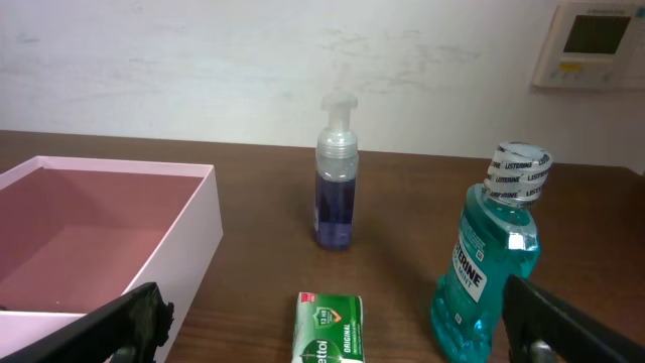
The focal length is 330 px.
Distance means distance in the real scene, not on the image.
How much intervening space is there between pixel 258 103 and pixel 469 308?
489mm

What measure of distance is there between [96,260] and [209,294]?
0.446 feet

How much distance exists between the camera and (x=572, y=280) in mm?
349

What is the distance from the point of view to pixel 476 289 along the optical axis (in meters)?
0.22

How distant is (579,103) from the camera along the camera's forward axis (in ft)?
1.89

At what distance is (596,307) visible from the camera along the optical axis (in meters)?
0.32

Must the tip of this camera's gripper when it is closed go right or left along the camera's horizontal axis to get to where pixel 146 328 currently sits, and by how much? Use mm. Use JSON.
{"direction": "left", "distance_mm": 42}

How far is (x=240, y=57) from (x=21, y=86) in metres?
0.42

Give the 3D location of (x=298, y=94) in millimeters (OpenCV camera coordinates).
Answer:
(-37, -155, 590)

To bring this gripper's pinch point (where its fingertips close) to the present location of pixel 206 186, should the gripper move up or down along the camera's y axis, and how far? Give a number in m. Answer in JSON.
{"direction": "up", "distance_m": 0.029}

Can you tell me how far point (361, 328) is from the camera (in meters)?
0.25

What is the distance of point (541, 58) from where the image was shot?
545 millimetres

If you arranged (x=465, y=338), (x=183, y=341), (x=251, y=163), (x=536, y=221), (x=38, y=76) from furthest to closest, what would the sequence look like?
1. (x=38, y=76)
2. (x=251, y=163)
3. (x=536, y=221)
4. (x=183, y=341)
5. (x=465, y=338)

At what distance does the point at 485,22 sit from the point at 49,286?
2.202ft

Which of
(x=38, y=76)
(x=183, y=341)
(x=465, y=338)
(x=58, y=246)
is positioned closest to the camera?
(x=465, y=338)

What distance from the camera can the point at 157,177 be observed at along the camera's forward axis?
0.35 metres

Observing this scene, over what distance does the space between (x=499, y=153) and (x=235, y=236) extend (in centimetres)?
29.4

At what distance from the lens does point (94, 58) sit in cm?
57.9

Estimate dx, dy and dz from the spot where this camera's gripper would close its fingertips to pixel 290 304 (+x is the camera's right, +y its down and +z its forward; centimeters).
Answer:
(-2.7, 8.1, 21.0)

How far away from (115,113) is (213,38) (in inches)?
9.82

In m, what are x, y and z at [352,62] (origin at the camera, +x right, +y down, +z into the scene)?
(0.056, -0.203, 0.561)

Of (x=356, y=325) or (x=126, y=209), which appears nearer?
(x=356, y=325)

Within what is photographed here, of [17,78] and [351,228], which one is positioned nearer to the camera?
[351,228]

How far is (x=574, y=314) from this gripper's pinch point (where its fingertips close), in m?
0.06

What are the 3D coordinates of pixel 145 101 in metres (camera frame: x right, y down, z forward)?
(-0.327, -0.148, 0.610)

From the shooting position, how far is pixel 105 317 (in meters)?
0.07

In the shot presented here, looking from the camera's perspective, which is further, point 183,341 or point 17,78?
point 17,78
